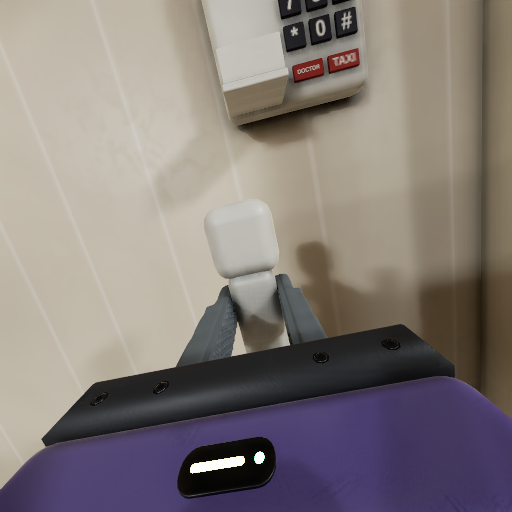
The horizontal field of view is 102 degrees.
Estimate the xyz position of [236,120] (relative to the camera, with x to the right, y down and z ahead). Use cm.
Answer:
(-2.7, -18.7, 28.5)

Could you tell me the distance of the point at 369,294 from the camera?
36.8 centimetres

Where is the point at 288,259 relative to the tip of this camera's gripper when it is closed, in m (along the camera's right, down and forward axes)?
(0.055, -0.026, 0.172)

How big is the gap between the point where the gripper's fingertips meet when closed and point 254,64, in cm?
22.8

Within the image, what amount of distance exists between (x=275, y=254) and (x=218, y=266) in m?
0.041

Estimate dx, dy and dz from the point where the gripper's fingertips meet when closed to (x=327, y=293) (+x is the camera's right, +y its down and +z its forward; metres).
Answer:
(0.126, 0.035, 0.185)

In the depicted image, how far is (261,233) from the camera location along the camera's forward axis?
13.9 centimetres

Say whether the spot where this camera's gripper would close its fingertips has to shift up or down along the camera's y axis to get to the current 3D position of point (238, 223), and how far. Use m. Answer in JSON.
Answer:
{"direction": "up", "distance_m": 0.054}

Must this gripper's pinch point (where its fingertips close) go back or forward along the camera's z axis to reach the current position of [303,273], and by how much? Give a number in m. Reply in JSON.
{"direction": "forward", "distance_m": 0.177}

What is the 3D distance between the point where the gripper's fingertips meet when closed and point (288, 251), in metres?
0.182

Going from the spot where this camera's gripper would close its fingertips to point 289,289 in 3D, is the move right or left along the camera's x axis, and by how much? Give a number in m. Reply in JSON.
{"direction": "right", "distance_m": 0.022}

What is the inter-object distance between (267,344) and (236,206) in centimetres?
10.5

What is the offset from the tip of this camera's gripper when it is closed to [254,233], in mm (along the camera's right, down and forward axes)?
(-2, -47, -45)

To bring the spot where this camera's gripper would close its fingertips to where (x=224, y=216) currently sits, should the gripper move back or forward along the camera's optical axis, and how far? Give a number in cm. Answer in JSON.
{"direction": "back", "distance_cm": 4.6}

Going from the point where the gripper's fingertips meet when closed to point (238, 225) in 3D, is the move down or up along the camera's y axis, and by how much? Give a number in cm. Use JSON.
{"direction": "up", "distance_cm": 5.2}

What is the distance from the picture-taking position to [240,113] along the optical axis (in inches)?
10.52

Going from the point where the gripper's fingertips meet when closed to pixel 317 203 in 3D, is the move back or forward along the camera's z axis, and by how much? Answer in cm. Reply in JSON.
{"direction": "forward", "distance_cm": 15.1}

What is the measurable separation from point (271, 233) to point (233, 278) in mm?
43

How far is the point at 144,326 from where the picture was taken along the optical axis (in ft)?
1.263

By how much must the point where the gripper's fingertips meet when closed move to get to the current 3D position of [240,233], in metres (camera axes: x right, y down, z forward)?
(-0.011, -0.047, -0.045)
